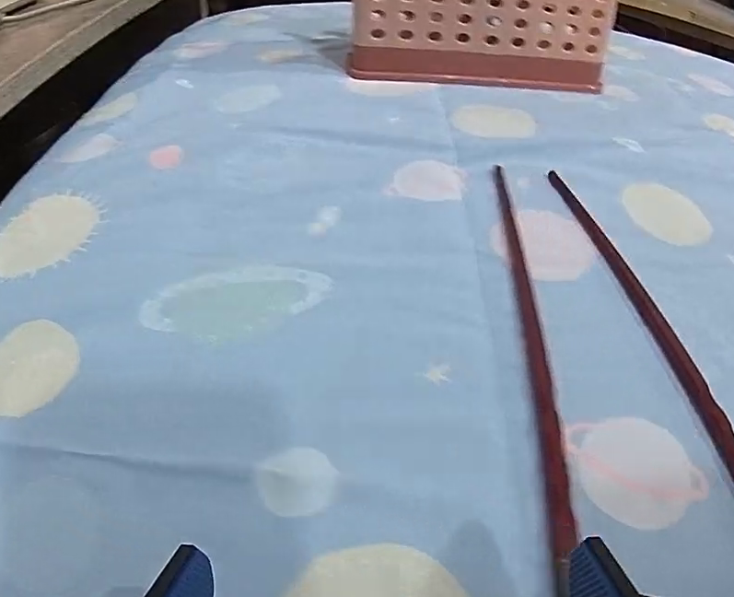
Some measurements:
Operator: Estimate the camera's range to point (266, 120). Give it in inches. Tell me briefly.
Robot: About 12.8 inches.
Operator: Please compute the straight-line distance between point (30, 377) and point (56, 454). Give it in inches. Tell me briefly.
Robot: About 1.6 inches apart.
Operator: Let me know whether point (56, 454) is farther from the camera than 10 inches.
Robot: Nope
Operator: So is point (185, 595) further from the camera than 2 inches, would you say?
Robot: Yep
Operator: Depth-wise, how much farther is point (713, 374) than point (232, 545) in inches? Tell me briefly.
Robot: Roughly 1.7 inches.
